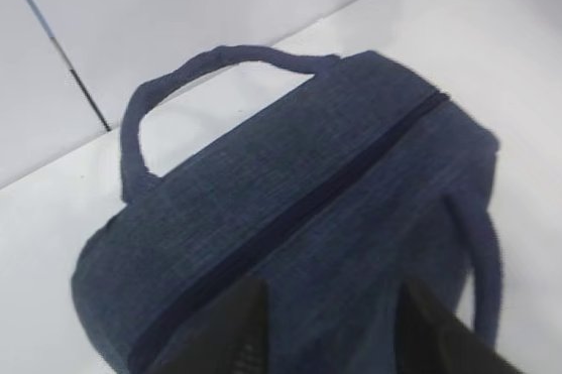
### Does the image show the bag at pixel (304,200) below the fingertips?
no

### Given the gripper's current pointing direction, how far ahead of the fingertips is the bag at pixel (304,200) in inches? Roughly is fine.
3

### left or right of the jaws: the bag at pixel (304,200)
left

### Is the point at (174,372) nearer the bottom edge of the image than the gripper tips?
yes

